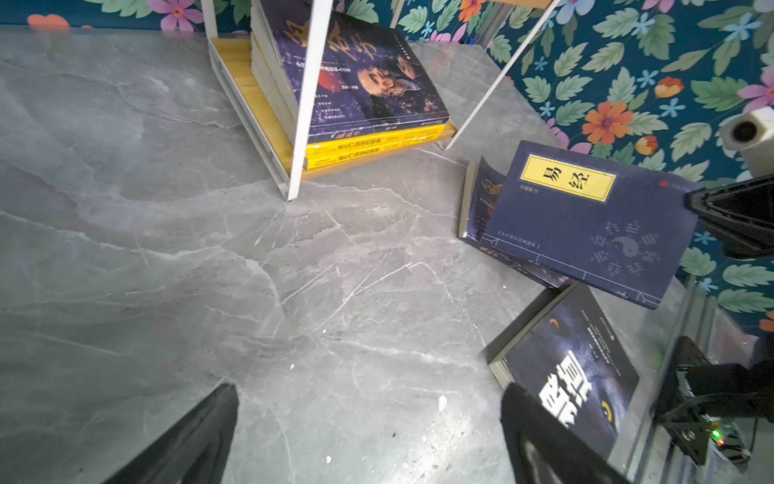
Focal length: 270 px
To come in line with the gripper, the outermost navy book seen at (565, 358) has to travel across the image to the left.
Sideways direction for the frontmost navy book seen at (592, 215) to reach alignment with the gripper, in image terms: left.
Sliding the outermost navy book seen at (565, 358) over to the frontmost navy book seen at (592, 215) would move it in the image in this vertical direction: up.
